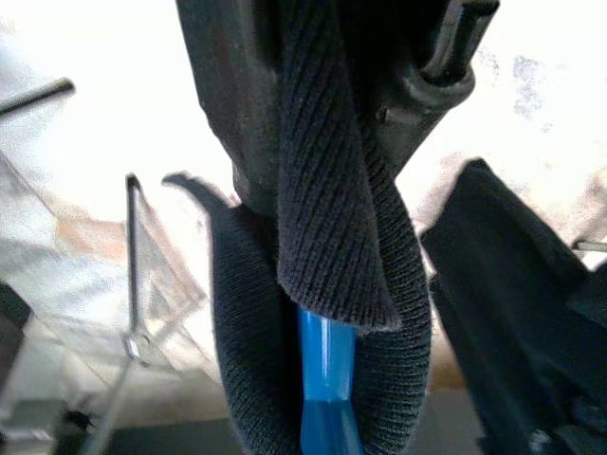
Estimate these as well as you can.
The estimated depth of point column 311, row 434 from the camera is 8.5 cm.
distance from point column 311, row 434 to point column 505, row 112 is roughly 87.2 cm
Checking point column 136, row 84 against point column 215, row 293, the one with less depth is point column 215, row 293.
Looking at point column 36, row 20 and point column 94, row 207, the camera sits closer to point column 36, row 20.
